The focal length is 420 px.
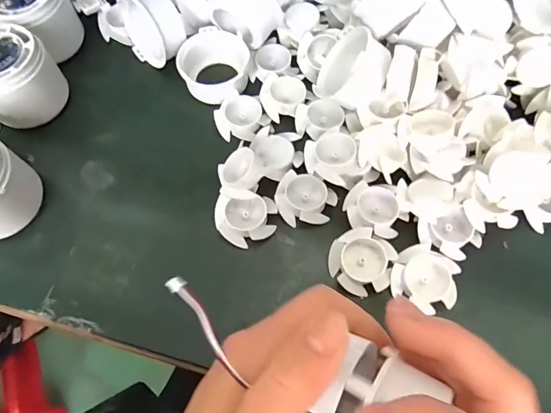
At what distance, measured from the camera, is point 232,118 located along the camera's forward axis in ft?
1.03

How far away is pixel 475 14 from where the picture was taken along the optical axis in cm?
28.2

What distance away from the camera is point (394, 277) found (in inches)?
10.15

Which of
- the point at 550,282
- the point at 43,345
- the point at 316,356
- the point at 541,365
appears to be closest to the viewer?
the point at 316,356

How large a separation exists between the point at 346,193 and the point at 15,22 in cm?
26.8

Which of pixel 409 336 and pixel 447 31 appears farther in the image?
pixel 447 31

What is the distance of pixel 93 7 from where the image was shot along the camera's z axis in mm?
338

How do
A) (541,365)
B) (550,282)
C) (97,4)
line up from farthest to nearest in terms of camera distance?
1. (97,4)
2. (550,282)
3. (541,365)

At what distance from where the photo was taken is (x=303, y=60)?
0.33 m

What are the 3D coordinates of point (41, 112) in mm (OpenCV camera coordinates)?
(-174, -69, 307)

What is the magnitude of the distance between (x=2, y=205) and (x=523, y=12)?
0.36m

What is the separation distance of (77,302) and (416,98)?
25.9 cm

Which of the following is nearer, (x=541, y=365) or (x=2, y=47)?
(x=541, y=365)

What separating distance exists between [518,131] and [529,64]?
0.183 ft

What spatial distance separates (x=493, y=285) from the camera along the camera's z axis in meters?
0.27

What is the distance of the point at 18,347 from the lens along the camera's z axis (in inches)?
32.04

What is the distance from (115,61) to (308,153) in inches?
7.29

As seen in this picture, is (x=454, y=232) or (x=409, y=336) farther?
(x=454, y=232)

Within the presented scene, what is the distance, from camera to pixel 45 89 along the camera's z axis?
30.3cm

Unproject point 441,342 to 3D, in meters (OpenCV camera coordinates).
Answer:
(0.060, 0.049, 0.151)

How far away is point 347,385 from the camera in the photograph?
0.498ft

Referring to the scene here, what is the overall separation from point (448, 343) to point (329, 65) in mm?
228

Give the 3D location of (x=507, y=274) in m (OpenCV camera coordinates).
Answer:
(0.152, 0.044, 0.274)
